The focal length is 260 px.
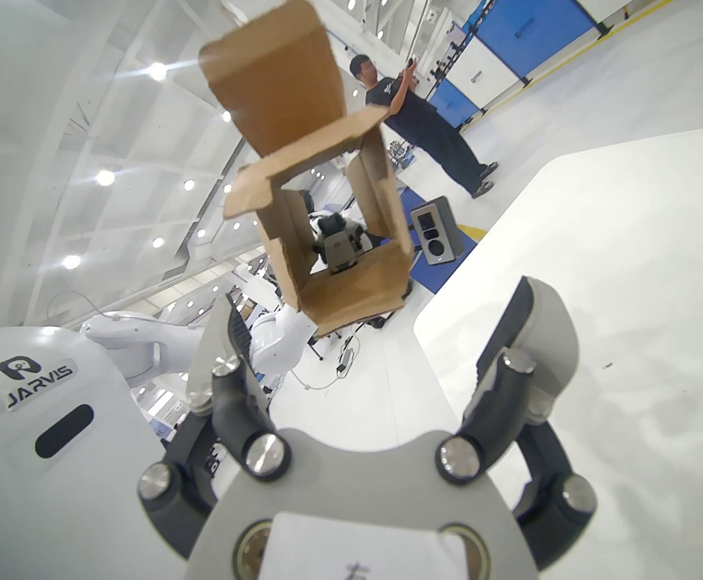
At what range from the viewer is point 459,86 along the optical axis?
4.40 metres

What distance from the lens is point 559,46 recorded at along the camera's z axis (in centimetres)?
287.8

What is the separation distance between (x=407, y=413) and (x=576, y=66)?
3.75 meters

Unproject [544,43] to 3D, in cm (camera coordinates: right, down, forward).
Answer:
(218.9, -281.2, 296.4)

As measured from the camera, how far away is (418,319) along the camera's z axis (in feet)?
2.46

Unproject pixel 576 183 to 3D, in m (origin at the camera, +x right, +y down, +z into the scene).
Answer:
(0.455, -0.199, 0.546)

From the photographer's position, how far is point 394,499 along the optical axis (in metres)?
0.05

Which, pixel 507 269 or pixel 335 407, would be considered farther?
pixel 335 407

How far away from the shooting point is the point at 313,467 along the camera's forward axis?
54 millimetres

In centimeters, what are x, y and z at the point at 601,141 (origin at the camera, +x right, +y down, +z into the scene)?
(149.6, -85.3, 157.7)

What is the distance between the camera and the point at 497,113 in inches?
157.63

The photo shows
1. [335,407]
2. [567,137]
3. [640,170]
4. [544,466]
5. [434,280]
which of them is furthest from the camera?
[335,407]

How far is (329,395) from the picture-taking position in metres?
2.86

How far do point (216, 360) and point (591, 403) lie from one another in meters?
0.39

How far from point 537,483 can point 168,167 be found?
17.656ft

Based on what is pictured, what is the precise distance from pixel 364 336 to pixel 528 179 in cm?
221.7

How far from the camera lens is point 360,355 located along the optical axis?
2.89 meters

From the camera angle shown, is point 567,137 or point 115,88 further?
point 115,88

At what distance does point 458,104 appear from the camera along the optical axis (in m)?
4.67

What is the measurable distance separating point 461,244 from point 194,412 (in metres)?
0.26

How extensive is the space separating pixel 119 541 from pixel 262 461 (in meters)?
0.37

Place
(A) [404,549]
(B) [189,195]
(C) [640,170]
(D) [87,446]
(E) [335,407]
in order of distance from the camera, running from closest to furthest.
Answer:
(A) [404,549], (D) [87,446], (C) [640,170], (E) [335,407], (B) [189,195]

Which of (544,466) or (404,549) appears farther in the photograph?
(544,466)
